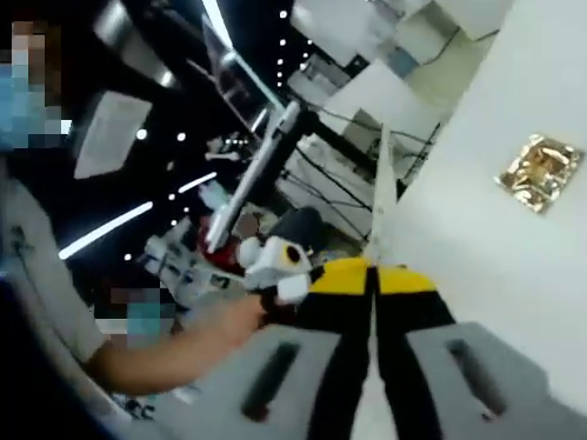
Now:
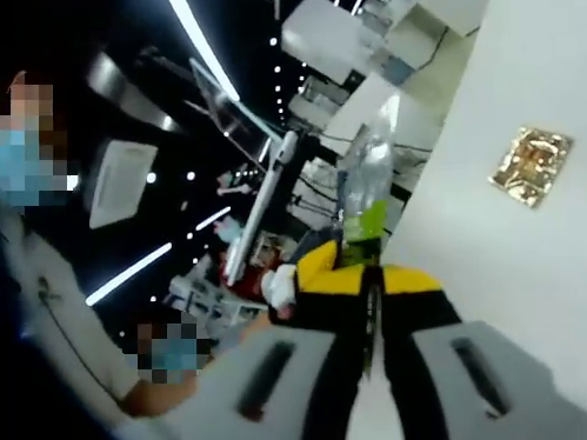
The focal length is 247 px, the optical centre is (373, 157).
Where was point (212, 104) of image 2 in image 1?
[217, 65]
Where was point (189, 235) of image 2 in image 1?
[171, 196]
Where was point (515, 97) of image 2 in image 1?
[530, 104]
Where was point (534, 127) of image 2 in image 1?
[547, 136]
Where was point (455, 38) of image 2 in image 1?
[465, 40]
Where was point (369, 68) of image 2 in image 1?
[375, 56]
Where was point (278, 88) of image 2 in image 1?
[280, 62]
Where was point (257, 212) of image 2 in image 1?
[248, 180]
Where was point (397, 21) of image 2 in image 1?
[409, 14]
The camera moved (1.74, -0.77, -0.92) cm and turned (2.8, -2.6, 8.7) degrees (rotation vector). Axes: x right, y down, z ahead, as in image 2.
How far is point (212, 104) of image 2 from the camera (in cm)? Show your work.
Same point in image 1: (217, 65)
Lens distortion: too large to triangulate
Depth by eye ≈ 46.2 cm
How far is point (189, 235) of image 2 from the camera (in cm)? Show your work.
Same point in image 1: (171, 196)
Lens distortion: too large to triangulate
Depth by eye ≈ 394.0 cm
